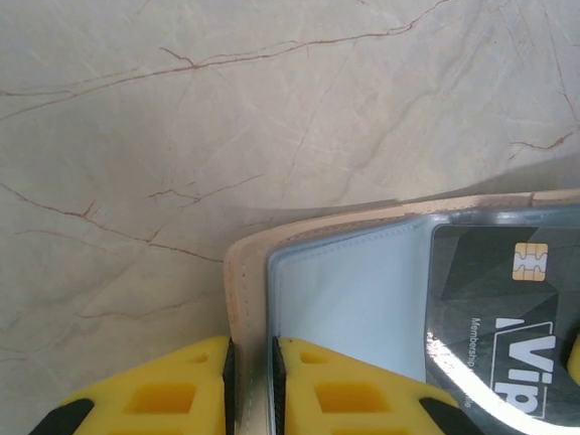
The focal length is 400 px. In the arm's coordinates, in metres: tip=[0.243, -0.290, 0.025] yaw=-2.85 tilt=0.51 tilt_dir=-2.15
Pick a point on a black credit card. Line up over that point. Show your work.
Black credit card: at (504, 282)
Spot straight below the gripper: (255, 358)
Error right in the image ≈ 0.071 m
Error up in the image ≈ 0.012 m
Image right, in the arm's axes = (cos(yaw), sin(yaw)) = (cos(-2.85), sin(-2.85)) = (-0.958, -0.287)
Image up, in the arm's axes = (-sin(yaw), cos(yaw)) = (0.287, -0.958)
Move = error right × image right + error up × image up = 0.071 × (-0.958, -0.287) + 0.012 × (0.287, -0.958) = (-0.065, -0.032) m
New position = tip + move = (0.243, -0.290) + (-0.065, -0.032) = (0.178, -0.322) m
Length of the move = √((-0.065)² + (-0.032)²) = 0.072 m
Already lined up (within 0.02 m)? 0.072 ≥ 0.02, so no
